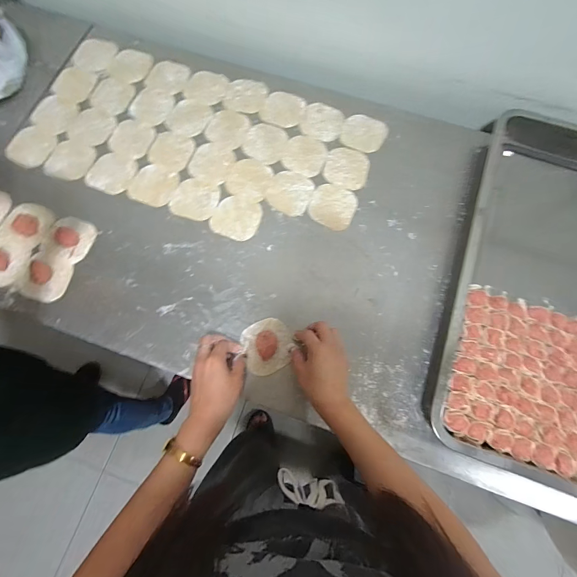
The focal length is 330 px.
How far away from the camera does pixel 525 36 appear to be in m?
0.593

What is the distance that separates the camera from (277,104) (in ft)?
2.127

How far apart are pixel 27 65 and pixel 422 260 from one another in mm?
847

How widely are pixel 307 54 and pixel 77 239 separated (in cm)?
71.1

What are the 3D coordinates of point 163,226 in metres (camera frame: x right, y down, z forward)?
(-0.218, -0.109, 0.572)

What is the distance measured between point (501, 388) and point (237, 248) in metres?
0.455

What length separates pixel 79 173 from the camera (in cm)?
59.8

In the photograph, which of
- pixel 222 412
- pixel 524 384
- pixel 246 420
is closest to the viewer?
pixel 222 412

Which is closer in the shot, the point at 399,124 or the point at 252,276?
the point at 252,276

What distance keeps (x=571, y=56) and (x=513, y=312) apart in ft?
1.504

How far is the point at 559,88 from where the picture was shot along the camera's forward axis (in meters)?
0.595

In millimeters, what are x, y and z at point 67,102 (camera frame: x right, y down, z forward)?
(-428, -361, 636)

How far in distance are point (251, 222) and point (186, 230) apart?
0.113 metres

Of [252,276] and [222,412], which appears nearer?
[222,412]

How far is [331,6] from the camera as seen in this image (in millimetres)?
764

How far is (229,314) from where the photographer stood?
1.748 feet

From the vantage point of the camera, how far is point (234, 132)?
62.6cm

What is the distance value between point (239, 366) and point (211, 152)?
40.0 cm

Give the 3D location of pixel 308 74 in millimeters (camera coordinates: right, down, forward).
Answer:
(53, -563, 863)

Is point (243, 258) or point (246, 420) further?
point (246, 420)

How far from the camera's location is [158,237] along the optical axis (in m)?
0.565

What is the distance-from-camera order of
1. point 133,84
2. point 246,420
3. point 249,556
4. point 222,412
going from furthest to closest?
1. point 246,420
2. point 133,84
3. point 222,412
4. point 249,556

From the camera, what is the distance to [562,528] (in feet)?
2.520
